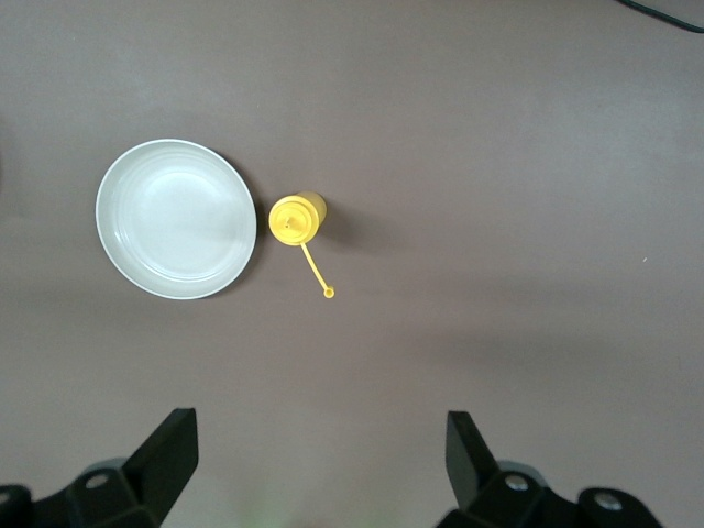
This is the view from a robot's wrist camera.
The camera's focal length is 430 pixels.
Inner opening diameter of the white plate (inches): 7.4
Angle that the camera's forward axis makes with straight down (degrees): 13
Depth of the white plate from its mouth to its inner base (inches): 0.8
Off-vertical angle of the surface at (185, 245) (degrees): 89
